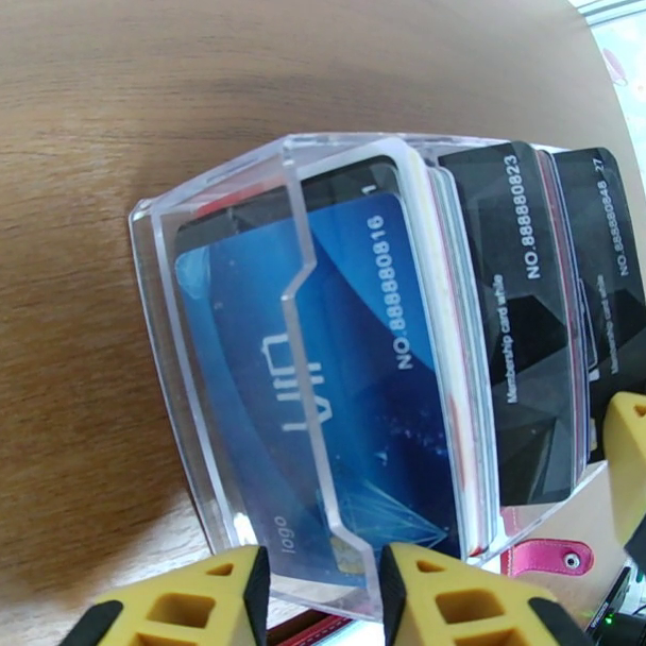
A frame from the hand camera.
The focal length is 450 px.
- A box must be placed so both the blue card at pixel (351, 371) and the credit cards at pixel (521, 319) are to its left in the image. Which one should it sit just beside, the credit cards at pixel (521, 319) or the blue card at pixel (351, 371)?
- the credit cards
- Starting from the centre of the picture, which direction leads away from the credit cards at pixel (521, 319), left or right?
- left
